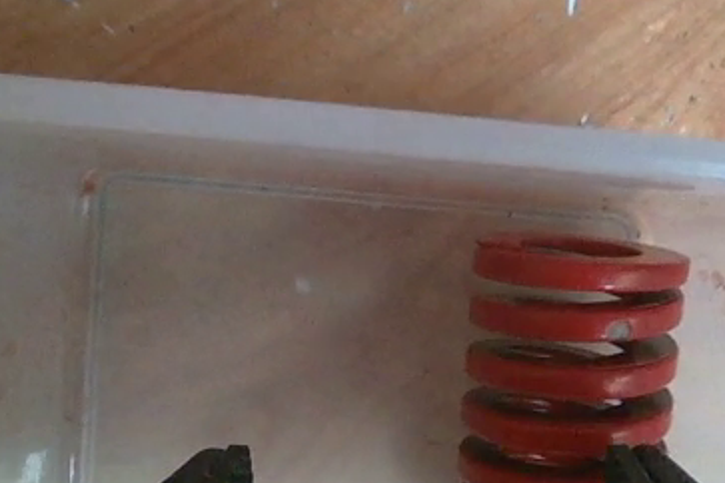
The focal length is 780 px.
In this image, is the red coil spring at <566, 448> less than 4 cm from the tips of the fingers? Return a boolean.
true
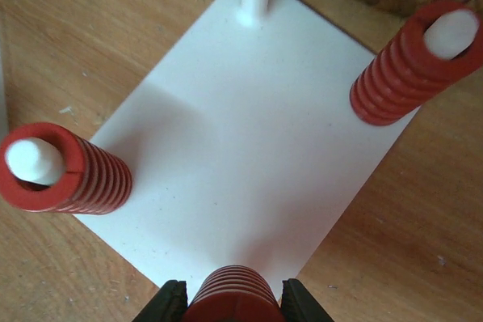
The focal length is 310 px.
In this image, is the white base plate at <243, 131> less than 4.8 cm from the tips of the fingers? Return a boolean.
false
